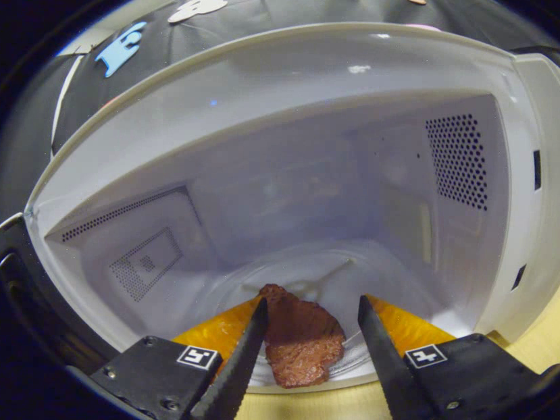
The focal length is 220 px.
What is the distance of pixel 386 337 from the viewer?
84 millimetres

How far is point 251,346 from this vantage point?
100 millimetres

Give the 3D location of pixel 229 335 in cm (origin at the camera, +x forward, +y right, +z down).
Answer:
(9.8, -3.0, 7.7)

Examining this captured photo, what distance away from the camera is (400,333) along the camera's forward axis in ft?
0.27

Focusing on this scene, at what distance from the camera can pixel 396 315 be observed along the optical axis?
10.0 centimetres

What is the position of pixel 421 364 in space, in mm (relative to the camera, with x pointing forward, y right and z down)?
(52, 56, 73)

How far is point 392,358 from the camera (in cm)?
6.6

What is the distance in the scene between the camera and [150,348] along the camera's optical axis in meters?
0.07

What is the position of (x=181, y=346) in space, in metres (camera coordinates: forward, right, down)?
(0.078, -0.051, 0.074)

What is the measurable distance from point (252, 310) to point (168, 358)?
69 millimetres

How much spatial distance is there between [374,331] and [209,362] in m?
0.09

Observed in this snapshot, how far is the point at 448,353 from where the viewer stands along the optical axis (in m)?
0.05

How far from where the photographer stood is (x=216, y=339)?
0.09 metres

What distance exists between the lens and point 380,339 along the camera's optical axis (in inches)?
3.39
